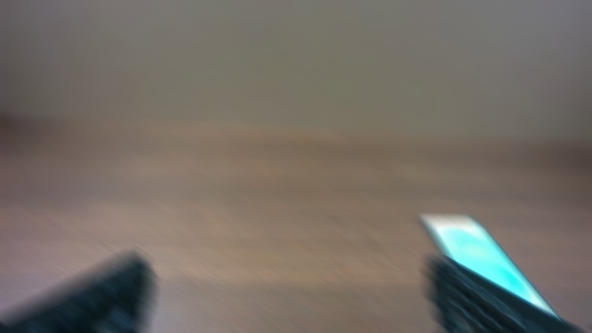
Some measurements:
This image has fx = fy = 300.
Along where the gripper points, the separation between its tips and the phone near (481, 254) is 0.191 m.
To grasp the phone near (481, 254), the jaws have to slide right.
